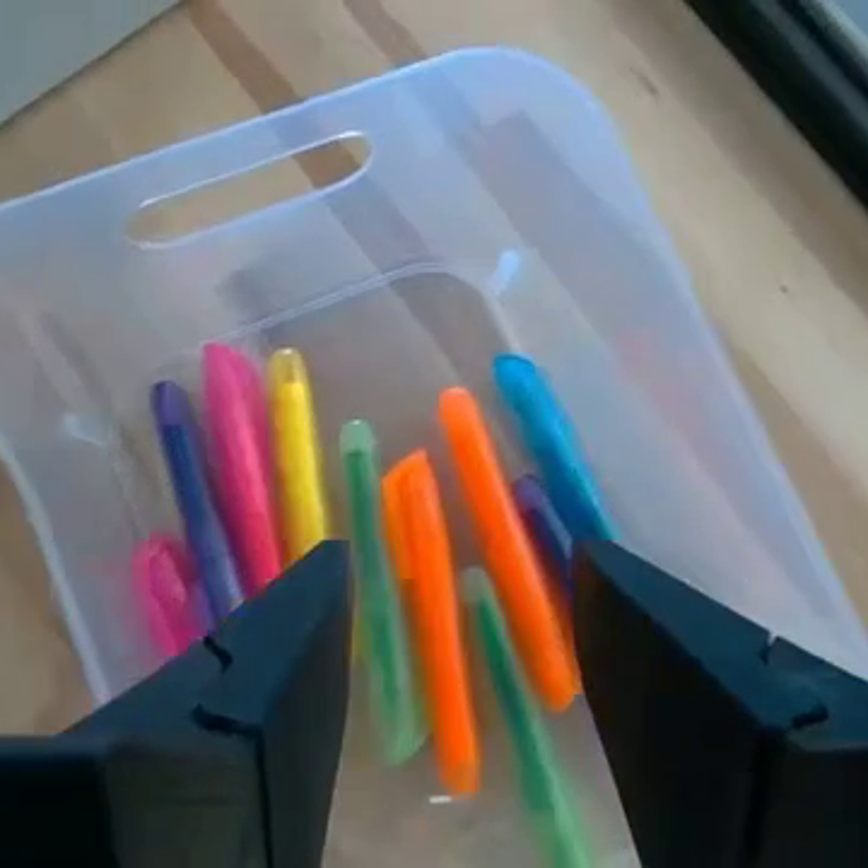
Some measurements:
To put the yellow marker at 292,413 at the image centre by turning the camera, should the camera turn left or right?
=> left
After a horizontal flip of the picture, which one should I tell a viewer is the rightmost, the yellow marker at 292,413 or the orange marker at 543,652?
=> the yellow marker
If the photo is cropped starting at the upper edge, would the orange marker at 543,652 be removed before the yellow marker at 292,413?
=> no
